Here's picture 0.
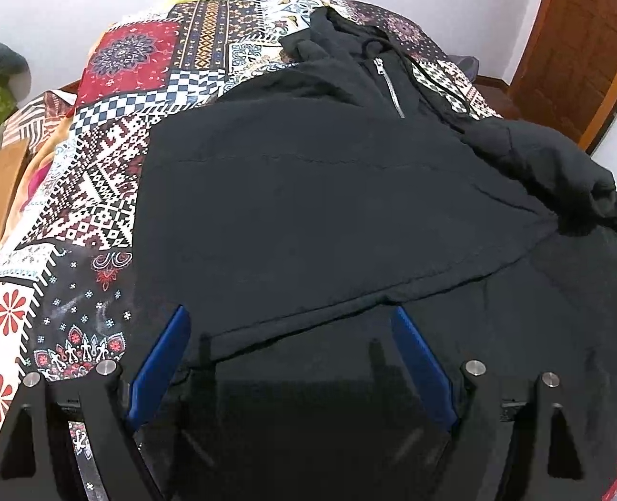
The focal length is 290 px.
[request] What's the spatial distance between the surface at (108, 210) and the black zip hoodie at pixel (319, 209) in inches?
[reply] Approx. 7.6 inches
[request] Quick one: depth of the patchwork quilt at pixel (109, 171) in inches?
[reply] Approx. 10.8 inches
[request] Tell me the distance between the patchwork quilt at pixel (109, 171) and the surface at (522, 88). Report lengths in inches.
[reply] Approx. 91.5 inches
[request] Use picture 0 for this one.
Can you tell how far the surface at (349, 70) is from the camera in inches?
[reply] Approx. 11.6 inches
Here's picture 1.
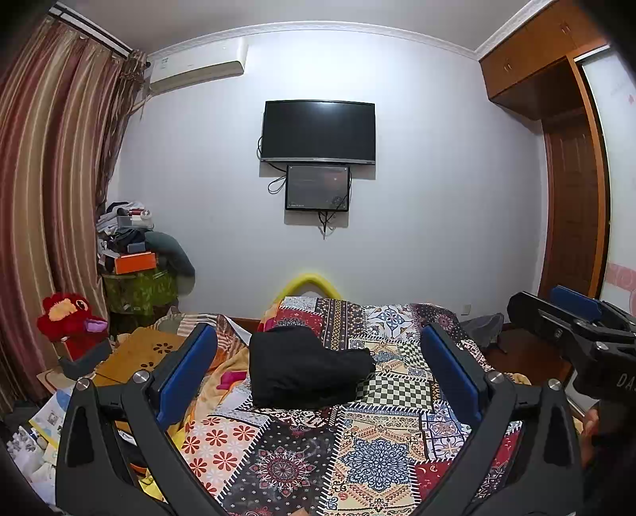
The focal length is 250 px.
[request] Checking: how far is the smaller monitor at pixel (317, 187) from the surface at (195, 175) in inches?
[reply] Approx. 34.6 inches
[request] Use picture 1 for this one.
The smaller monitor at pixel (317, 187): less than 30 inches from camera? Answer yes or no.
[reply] No
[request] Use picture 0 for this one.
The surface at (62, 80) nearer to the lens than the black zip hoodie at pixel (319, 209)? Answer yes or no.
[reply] No
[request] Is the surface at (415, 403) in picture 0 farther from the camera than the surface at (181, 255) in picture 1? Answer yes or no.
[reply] No
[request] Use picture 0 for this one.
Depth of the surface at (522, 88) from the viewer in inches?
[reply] Approx. 55.4 inches
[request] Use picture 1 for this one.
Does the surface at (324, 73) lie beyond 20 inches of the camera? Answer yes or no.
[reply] Yes
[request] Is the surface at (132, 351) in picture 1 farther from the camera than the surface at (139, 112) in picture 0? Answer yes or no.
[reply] Yes
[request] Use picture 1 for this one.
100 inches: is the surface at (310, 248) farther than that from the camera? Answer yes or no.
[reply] No
